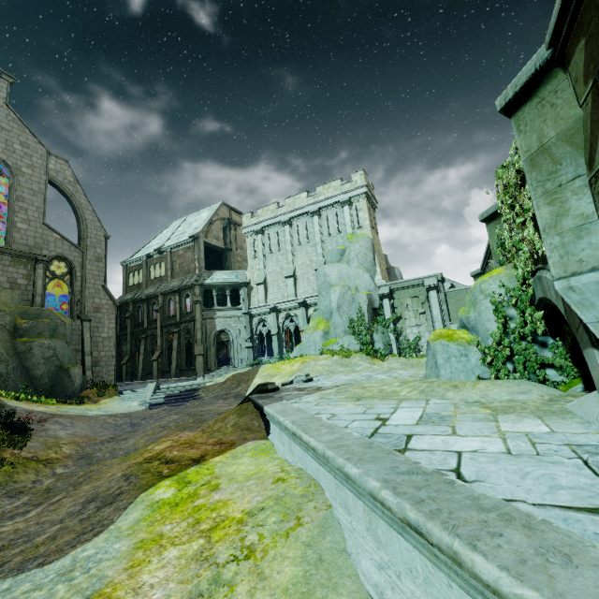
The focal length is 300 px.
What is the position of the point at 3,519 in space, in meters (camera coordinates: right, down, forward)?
(-6.21, 4.62, 6.28)

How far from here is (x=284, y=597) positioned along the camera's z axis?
2826 millimetres

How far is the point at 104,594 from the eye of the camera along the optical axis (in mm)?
3350

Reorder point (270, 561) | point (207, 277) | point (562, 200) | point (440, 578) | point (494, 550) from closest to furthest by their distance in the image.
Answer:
1. point (494, 550)
2. point (440, 578)
3. point (270, 561)
4. point (562, 200)
5. point (207, 277)

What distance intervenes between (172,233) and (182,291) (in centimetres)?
997

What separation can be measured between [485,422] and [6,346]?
23304 mm

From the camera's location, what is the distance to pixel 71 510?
601 centimetres

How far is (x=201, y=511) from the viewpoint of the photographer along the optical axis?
4742 millimetres

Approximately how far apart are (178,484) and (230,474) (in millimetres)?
1025

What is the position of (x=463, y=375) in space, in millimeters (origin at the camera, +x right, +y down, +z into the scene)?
(4225, 1962, 7703)

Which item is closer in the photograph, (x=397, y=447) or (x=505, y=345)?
(x=397, y=447)

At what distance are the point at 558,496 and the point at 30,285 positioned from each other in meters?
29.9

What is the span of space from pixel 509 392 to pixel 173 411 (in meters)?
15.9

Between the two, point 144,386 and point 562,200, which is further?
point 144,386

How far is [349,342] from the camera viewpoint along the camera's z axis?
897 inches

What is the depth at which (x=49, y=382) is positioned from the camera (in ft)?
61.9

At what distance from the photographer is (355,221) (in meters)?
27.1

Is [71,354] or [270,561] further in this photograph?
[71,354]

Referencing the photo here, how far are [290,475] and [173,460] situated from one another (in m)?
3.78

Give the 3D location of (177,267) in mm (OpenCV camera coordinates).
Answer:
(-13649, -3608, 33469)

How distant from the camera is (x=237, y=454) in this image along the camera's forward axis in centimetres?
701

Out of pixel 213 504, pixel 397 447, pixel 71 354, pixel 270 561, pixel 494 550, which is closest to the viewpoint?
pixel 494 550

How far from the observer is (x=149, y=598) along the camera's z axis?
318 cm
